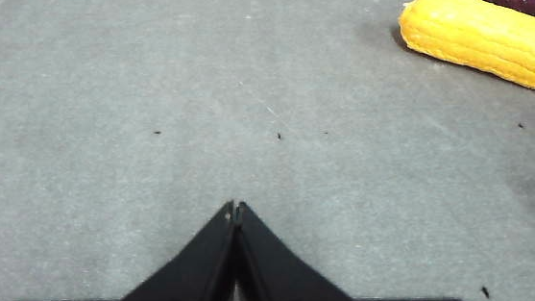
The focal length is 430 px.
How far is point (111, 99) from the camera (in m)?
0.277
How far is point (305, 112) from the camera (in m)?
0.270
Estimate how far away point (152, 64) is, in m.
0.305
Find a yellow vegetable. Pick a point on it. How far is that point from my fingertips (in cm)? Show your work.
Where the fingertips would meet: at (234, 216), depth: about 13.3 cm
Yellow vegetable: at (468, 37), depth: about 28.6 cm
Forward = object depth - fingertip depth = 28.6 - 13.3 = 15.3 cm
Right of the fingertips: about 15.2 cm
Down from the fingertips: about -8.7 cm
Distance = sqrt(forward^2 + right^2 + down^2) = sqrt(15.3^2 + 15.2^2 + (-8.7)^2) = 23.3 cm
